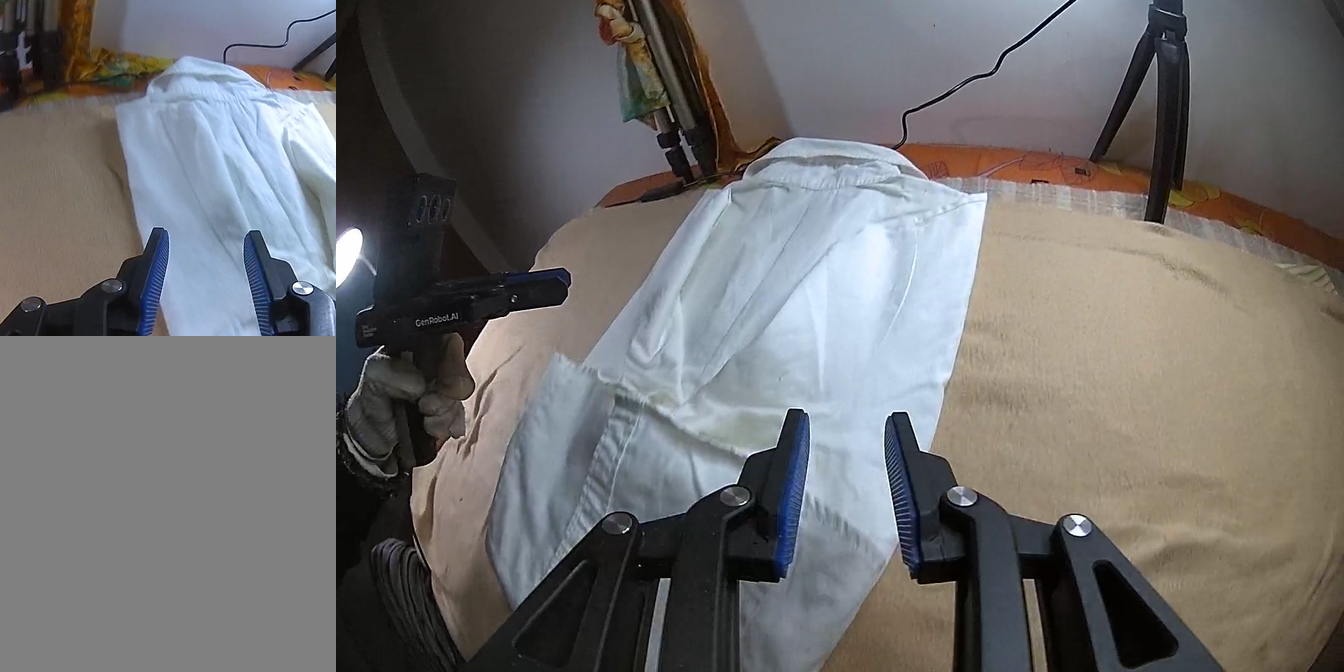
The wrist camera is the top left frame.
Query: What is the distance between the camera and the white shirt @ (234, 194) in centimetres? Write numbers in words.
Result: Twenty centimetres
Query: What is the distance between the camera and pixel (277, 100) in centimetres? Write numbers in words.
Result: Thirty-one centimetres
Query: What is the distance between the camera and pixel (264, 224) in centimetres? Write numbers in words.
Result: Twenty-one centimetres
Query: What is the distance between the camera and pixel (285, 15) in centimetres? Write numbers in words.
Result: Thirty-five centimetres
